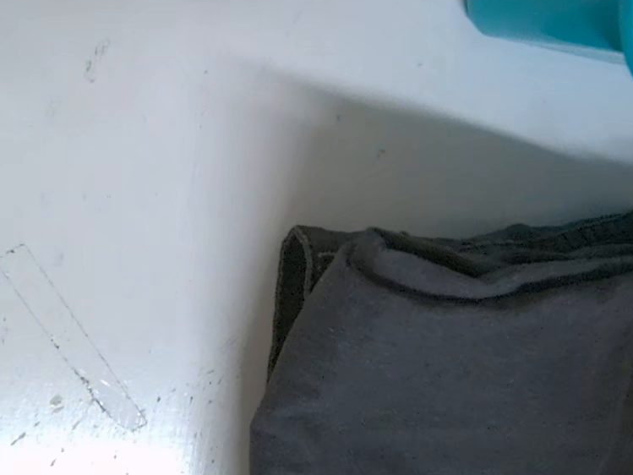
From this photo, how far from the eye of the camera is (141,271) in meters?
0.221

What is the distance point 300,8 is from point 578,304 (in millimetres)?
161

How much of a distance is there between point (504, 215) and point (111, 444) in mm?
232

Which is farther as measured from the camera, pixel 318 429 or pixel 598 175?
pixel 598 175

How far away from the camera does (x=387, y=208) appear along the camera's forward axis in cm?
28.4

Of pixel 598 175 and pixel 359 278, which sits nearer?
pixel 359 278

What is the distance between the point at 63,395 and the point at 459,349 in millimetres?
160

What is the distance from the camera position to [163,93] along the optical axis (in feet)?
0.709

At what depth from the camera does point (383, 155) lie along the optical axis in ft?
0.912

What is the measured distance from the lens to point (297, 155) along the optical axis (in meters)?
0.252

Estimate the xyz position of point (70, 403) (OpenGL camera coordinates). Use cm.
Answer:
(-10.0, -6.3, -21.3)

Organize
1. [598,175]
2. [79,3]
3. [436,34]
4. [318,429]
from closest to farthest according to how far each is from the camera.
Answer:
[79,3], [318,429], [436,34], [598,175]

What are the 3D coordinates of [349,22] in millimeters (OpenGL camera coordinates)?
(11, 85, -257)

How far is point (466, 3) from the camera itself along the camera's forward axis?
290mm

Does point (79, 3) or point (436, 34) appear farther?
point (436, 34)

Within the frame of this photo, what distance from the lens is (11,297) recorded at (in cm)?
19.5

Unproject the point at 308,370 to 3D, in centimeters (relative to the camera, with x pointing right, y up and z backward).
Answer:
(-0.4, -4.8, -21.6)

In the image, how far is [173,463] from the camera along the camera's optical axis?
24.2cm

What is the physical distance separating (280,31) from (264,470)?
0.168 meters

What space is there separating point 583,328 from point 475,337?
0.060 meters

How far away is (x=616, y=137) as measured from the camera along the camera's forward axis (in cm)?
36.9

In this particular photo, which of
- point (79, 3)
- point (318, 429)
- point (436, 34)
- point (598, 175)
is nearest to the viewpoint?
point (79, 3)

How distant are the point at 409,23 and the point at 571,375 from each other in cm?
17.2
